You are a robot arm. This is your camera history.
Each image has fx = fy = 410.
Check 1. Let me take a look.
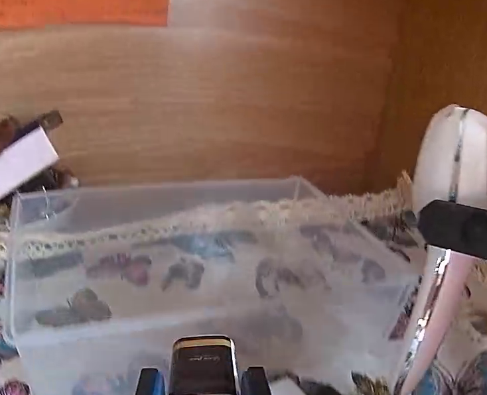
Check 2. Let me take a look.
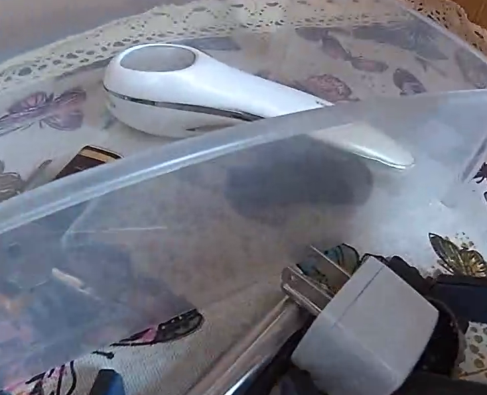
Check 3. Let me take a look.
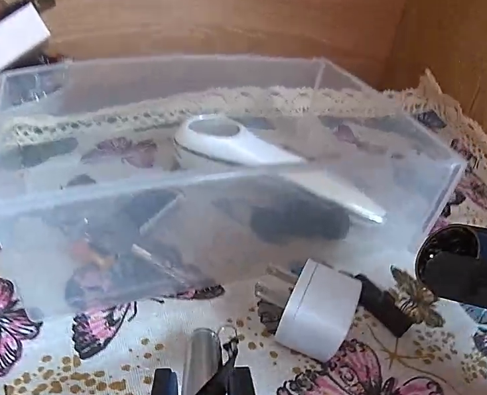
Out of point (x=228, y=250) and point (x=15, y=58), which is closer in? Point (x=228, y=250)
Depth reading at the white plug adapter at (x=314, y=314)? Roughly 164 millimeters
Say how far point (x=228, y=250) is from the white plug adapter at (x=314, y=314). Roughly 52 millimeters
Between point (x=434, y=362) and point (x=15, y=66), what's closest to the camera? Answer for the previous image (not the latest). Point (x=434, y=362)
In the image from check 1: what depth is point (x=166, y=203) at Roughly 357 millimeters
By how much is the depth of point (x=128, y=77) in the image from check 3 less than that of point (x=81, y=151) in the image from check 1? 120 millimeters
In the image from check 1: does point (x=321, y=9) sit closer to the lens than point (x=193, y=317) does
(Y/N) N
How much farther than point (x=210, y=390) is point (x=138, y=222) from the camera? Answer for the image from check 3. Roughly 54 millimeters
